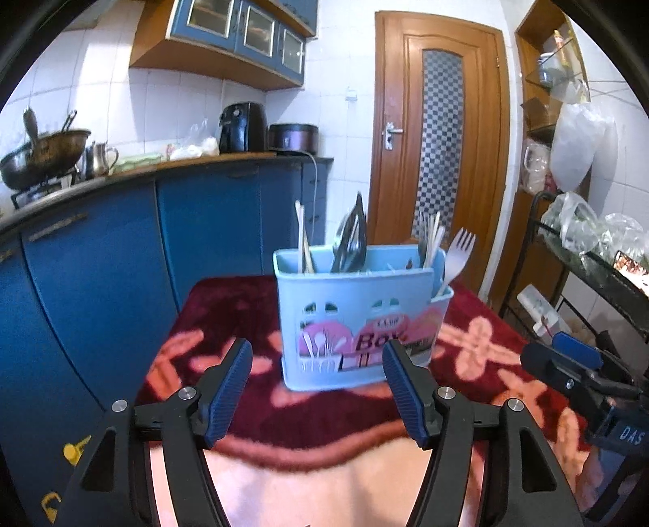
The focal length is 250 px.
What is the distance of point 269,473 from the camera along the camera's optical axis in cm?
16.0

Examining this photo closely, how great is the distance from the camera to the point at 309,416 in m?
0.22

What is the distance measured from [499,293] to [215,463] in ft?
4.99

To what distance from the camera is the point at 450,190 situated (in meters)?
1.32

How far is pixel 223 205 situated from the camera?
0.77 metres

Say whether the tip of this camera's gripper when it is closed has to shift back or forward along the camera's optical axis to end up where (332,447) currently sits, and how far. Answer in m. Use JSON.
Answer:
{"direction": "forward", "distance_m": 0.058}

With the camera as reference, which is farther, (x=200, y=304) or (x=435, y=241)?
(x=200, y=304)

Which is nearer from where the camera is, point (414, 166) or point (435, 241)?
point (435, 241)

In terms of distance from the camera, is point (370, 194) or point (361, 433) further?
point (370, 194)

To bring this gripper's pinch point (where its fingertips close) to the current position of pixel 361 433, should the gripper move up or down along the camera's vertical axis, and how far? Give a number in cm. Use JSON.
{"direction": "down", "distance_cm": 11.3}

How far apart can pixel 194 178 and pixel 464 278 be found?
5.351 feet

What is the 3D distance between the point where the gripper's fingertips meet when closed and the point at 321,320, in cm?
9.0

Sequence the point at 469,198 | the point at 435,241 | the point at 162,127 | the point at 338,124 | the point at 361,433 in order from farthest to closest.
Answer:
1. the point at 338,124
2. the point at 469,198
3. the point at 162,127
4. the point at 435,241
5. the point at 361,433

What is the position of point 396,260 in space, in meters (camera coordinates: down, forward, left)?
(-0.019, 0.282, -0.089)

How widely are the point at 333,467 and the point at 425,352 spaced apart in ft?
0.58

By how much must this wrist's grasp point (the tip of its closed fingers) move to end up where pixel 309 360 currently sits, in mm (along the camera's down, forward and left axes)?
(49, 111, 10)

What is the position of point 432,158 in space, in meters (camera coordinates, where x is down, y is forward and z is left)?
(-0.719, 1.278, -0.680)

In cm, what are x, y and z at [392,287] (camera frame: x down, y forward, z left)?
(0.9, 21.7, -6.5)

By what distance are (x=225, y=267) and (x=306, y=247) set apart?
27.20 inches

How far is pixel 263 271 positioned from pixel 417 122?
1.23 meters

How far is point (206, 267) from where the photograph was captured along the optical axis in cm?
76.7

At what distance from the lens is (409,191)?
1412 mm

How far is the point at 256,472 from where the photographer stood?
0.16 m

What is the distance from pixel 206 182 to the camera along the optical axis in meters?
0.67

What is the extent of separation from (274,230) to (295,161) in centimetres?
36.6

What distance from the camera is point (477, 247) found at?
4.541 feet

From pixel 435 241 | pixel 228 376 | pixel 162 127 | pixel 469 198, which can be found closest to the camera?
pixel 228 376
